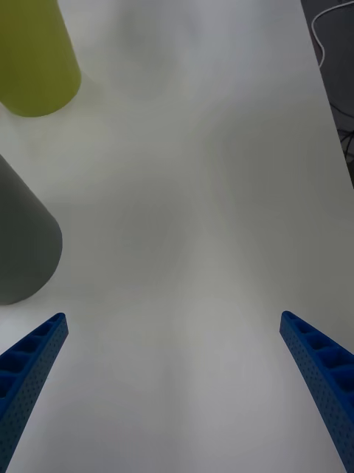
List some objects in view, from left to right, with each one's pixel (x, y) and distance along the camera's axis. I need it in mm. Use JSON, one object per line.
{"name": "dark gray cup", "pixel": [31, 238], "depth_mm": 334}
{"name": "yellow-green cup", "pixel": [40, 72], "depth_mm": 453}

